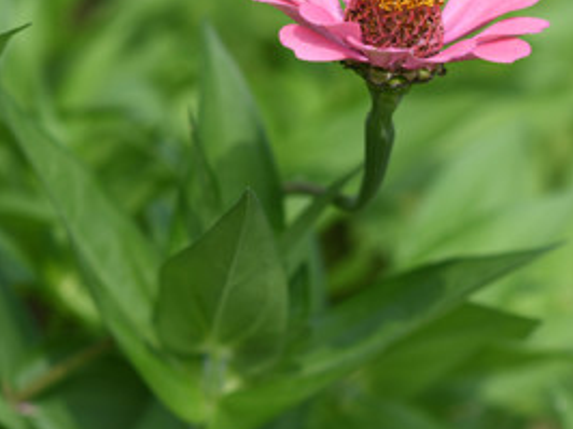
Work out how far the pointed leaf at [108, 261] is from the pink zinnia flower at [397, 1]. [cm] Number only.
9
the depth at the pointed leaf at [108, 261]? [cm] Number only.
40
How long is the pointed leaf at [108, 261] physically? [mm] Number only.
78
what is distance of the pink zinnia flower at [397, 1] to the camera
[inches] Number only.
14
